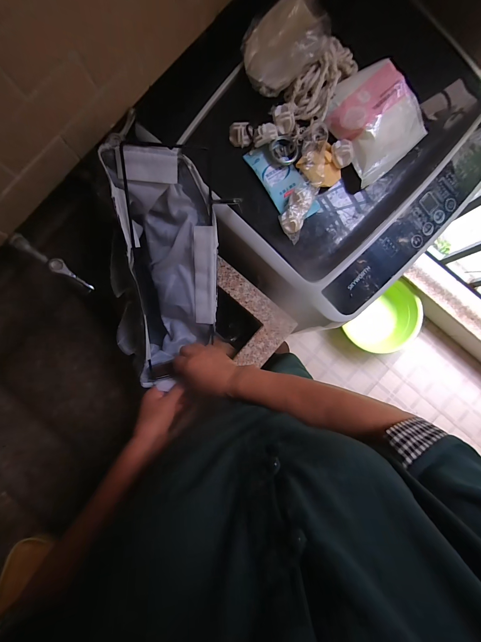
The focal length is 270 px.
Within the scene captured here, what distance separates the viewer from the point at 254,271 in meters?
0.554

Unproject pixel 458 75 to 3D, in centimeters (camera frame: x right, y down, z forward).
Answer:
(44.6, -50.1, 54.3)

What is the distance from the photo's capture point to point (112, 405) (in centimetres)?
67.8

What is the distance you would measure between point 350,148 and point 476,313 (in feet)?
3.532

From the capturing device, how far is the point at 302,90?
0.394 metres

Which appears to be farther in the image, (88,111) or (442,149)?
(442,149)

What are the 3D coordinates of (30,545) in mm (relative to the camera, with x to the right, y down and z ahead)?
(-339, 362, 429)

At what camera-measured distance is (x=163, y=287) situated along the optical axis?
0.485 m

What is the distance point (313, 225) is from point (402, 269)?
177 millimetres

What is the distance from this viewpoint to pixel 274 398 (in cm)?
34.8

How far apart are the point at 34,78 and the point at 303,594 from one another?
0.514 metres

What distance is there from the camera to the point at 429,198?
45.8 cm

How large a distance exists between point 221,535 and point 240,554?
20 millimetres

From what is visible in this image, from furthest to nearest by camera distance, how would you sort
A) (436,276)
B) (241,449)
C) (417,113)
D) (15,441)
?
(436,276) → (15,441) → (417,113) → (241,449)

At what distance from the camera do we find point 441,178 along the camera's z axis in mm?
460

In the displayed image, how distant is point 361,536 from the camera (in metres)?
0.164

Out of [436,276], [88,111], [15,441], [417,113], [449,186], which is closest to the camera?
[88,111]

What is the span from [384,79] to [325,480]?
0.520 metres

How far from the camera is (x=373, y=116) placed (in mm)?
387

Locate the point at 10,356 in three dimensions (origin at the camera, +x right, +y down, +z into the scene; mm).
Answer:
(-584, 90, 675)

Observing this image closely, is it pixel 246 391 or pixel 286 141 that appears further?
pixel 286 141

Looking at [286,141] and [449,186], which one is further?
[449,186]

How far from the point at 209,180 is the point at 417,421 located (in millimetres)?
446
